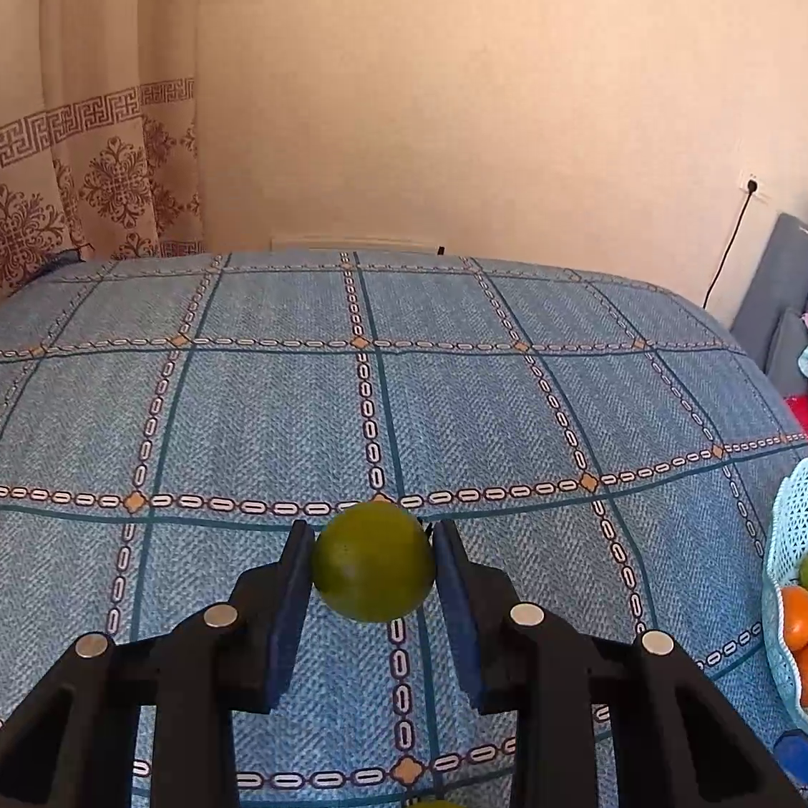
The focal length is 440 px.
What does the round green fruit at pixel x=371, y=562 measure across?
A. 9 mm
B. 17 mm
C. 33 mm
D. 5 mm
C.
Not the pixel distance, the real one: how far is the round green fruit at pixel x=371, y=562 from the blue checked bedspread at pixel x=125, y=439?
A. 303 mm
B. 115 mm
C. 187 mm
C.
